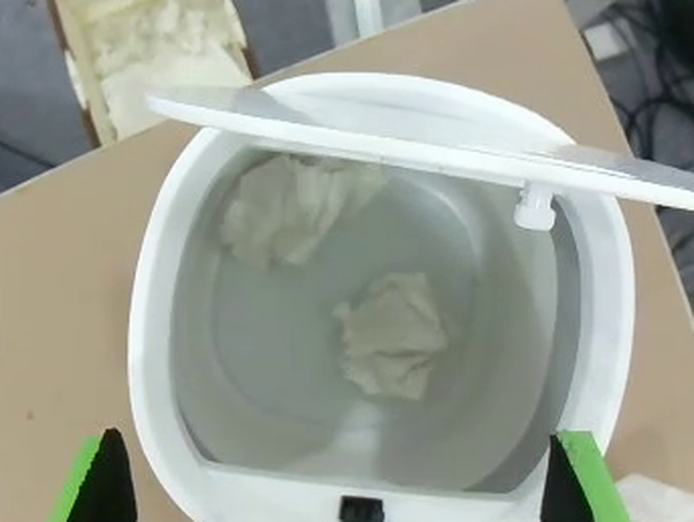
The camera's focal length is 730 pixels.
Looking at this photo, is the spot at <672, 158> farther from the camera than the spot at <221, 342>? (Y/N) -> Y
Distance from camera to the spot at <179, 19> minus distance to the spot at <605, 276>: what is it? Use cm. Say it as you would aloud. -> ninety-one centimetres
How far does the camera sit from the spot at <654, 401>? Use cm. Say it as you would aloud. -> thirty-three centimetres
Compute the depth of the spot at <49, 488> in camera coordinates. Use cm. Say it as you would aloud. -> thirty-one centimetres
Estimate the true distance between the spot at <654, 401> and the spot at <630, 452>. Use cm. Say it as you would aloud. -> three centimetres
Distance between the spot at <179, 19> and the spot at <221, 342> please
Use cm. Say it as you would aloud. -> ninety-three centimetres
